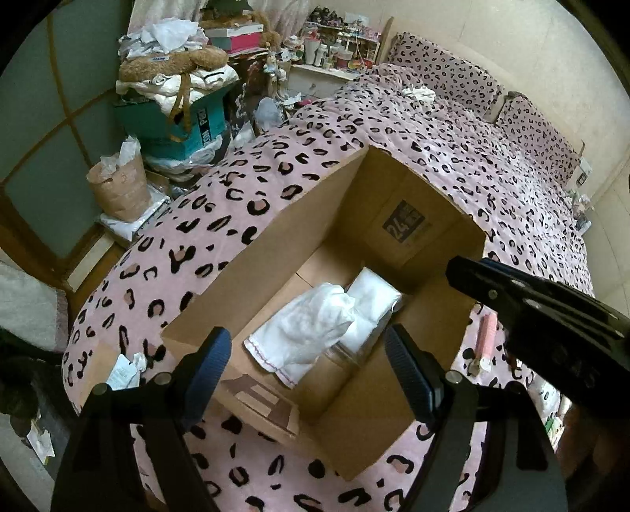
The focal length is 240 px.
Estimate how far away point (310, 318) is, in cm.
24.1
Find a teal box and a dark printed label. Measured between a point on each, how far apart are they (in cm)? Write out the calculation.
Teal box: pixel (175, 147), depth ~ 71.4 cm
Dark printed label: pixel (405, 225), depth ~ 24.0 cm
Difference in the image plane ~ 70.0 cm
Depth difference = 71.4 - 24.0 = 47.4 cm
Total distance = sqrt(difference in the image plane**2 + depth difference**2) = sqrt(70.0**2 + 47.4**2) = 84.5 cm
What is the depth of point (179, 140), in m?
0.674
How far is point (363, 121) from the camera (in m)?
0.576
